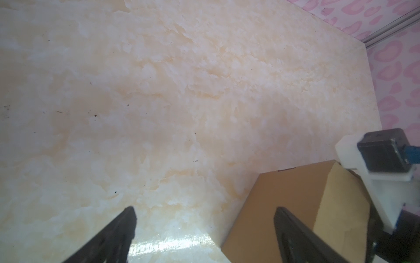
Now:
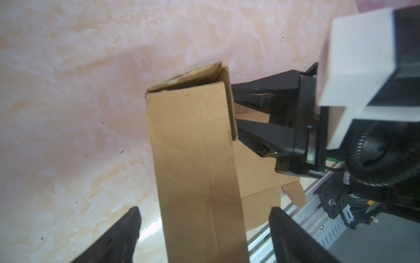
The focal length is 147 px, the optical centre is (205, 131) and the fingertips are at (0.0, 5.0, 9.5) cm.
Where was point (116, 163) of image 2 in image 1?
[189, 166]
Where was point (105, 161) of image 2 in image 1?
[183, 160]
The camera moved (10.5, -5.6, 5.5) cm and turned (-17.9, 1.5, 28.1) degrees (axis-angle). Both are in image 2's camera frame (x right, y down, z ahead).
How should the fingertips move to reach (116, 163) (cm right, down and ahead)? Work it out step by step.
In image 1: (189, 166)
Lens distortion: small
Without the rotation = (189, 166) rotated by (17.9, -1.5, -28.1) degrees = (193, 125)
Parallax in x = 193 - 116 = 77 px
Pixels from centre = 193 - 205 = -12 px
Depth = (focal length × move right - pixels from centre × move ahead) / parallax = (147 × 10.5 - (-12) × 5.5) / 77 = (1543.5 - (-66)) / 77 = 1609.5 / 77 = 20.9 cm
Right of the camera ≈ -12.6 cm
Down from the camera ≈ 4.3 cm
From the fingertips = (right, down, depth) - fingertips = (-12.6, 4.3, 20.9) - (0.0, 5.0, 9.5) = (-12.6, -0.7, 11.4) cm
Is that point where the fingertips would close? no
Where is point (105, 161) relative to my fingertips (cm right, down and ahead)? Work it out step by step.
In image 1: (183, 160)
Lens distortion: small
Without the rotation = (183, 160) rotated by (17.9, -1.5, -28.1) degrees = (185, 123)
Parallax in x = 185 - 105 = 80 px
Pixels from centre = 185 - 205 = -20 px
Depth = (focal length × move right - pixels from centre × move ahead) / parallax = (147 × 10.5 - (-20) × 5.5) / 80 = (1543.5 - (-110)) / 80 = 1653.5 / 80 = 20.7 cm
Right of the camera ≈ -14.1 cm
Down from the camera ≈ 4.0 cm
From the fingertips = (right, down, depth) - fingertips = (-14.1, 4.0, 20.7) - (0.0, 5.0, 9.5) = (-14.1, -1.0, 11.2) cm
Is that point where the fingertips would close? no
